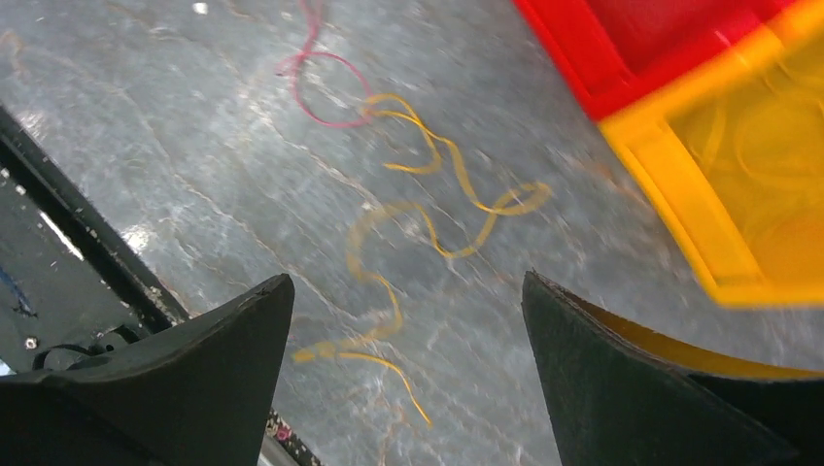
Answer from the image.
**Is the yellow bin located at (716, 143) right of the gripper or left of it? Reply in plain English.**
Easy: right.

**Please estimate how far the yellow bin located at (716, 143) lies ahead of the gripper tips along its pointing axis. [centimeters] Reply in plain English.**
That'd be 10.1 cm.

